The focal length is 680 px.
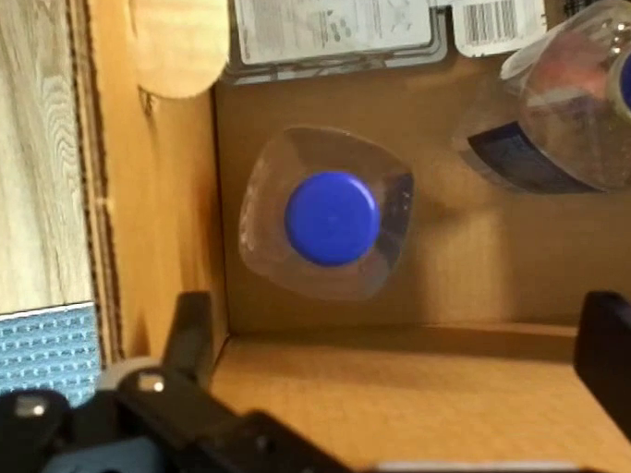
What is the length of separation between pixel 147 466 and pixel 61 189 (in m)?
1.227

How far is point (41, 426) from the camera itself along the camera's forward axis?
10.0cm

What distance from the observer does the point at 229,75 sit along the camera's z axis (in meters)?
0.372

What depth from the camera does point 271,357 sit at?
320 mm

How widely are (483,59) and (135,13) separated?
0.812 ft

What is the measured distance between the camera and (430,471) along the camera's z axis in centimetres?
9.9

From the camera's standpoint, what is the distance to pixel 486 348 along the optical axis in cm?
32.9

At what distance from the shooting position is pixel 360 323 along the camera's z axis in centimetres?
39.6

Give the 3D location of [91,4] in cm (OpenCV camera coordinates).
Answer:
(-4.6, -4.7, 13.6)

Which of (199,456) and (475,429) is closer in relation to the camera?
(199,456)

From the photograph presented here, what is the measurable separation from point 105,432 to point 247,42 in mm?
293

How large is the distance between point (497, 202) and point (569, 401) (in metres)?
0.176

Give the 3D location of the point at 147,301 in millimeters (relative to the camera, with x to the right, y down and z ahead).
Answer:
(-42, 16, 165)

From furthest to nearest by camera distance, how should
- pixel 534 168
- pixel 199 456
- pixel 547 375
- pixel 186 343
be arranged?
pixel 534 168 → pixel 547 375 → pixel 186 343 → pixel 199 456

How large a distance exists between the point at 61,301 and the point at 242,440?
4.157ft

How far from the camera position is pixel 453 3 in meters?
0.372

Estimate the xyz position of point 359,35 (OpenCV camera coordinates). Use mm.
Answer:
(23, -109, 371)

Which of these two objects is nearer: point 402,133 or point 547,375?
point 547,375

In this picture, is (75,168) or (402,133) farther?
(75,168)

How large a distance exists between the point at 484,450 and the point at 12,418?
0.440 feet

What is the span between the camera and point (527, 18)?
0.370 meters

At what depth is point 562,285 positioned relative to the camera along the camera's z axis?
0.400 m

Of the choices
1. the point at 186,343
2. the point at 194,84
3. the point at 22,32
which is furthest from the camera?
the point at 22,32
